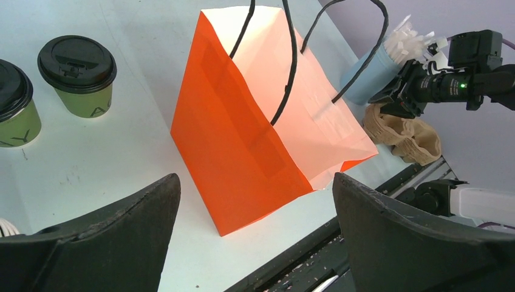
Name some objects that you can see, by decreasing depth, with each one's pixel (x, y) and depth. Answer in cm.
green coffee cup: [82, 72]; 33.9 cm
green coffee cup: [20, 121]; 32.2 cm
orange paper bag: [244, 168]; 29.6 cm

